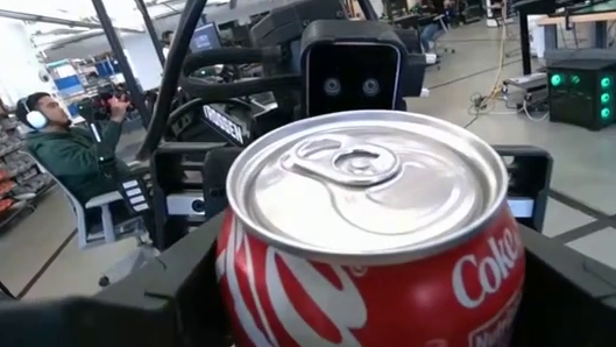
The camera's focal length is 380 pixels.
3D dist the surface at [240, 245] to the surface at [75, 89] (m): 5.62
3D distance between the surface at [70, 275] and the surface at [48, 69] (m): 2.99
less depth (the surface at [240, 245] vs the surface at [70, 275]): surface at [240, 245]
depth gap the surface at [48, 69] vs the surface at [607, 197] (m): 2.68
